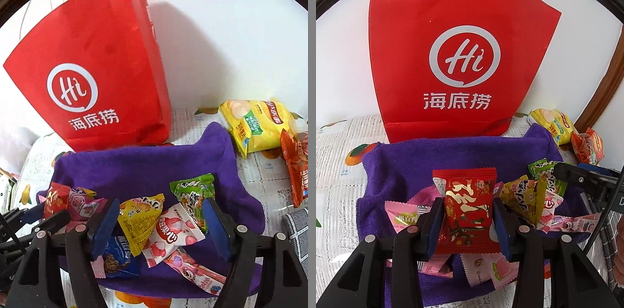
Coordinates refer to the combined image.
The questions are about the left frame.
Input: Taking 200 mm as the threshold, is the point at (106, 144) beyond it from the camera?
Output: yep
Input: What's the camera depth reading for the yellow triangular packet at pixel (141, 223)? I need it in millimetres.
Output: 153
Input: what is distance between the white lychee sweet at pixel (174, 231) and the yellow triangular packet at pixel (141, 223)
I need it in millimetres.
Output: 42
